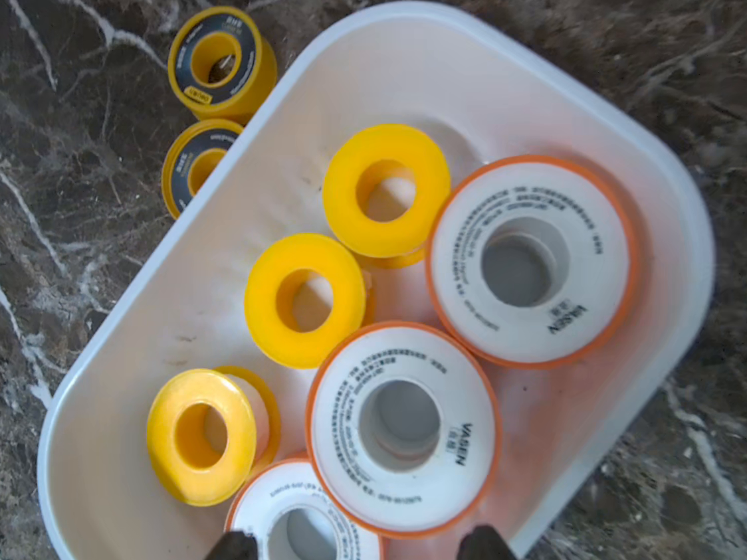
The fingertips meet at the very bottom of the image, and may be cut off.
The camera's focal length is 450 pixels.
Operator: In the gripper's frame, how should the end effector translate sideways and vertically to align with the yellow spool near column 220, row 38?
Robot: You'd move 7.6 cm left and 9.7 cm up.
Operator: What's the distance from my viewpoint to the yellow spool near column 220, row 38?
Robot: Roughly 23.8 cm from the viewpoint.
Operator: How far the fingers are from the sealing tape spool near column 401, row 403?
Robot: It measures 8.2 cm.
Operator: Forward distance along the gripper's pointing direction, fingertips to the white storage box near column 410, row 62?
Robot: Close to 14.3 cm.
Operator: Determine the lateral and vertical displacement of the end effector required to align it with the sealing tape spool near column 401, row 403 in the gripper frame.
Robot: Shift 1.6 cm right and 2.5 cm down.
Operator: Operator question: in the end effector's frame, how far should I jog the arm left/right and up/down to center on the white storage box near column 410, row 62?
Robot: Move 2.0 cm right and 8.6 cm up.
